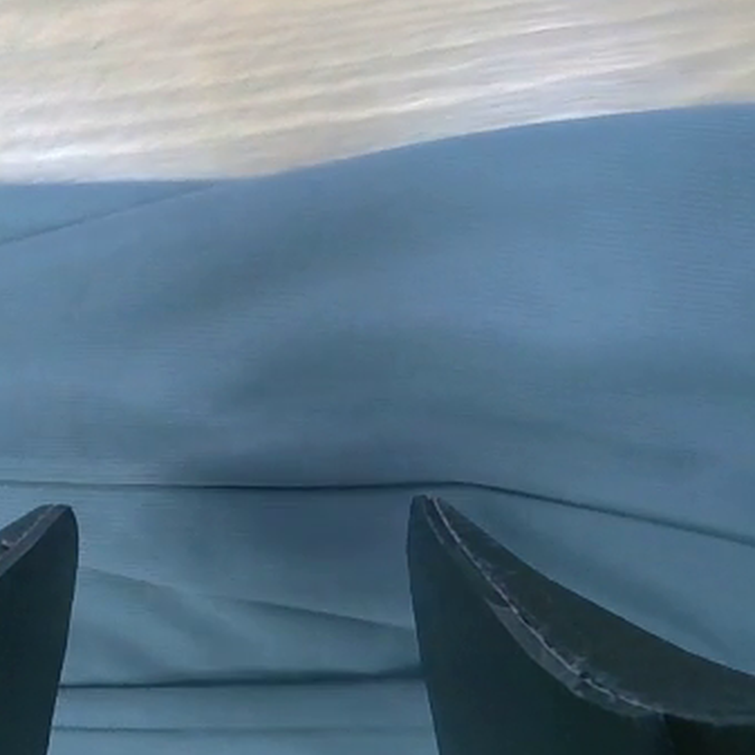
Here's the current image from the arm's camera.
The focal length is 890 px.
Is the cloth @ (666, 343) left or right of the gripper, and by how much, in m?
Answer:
Maybe 0.086 m right.
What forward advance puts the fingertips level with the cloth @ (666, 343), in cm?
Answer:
Close to 4.4 cm.
